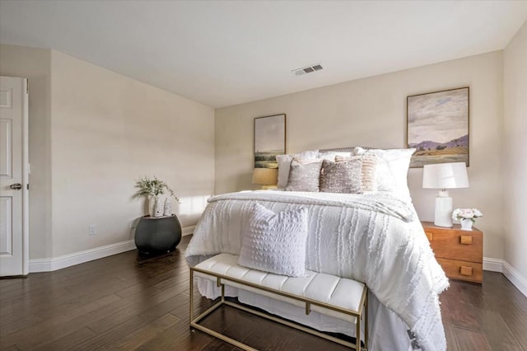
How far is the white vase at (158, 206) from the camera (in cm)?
330.5
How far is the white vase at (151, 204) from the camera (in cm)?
340.2
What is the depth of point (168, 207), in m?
3.396
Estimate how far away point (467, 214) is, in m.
2.357
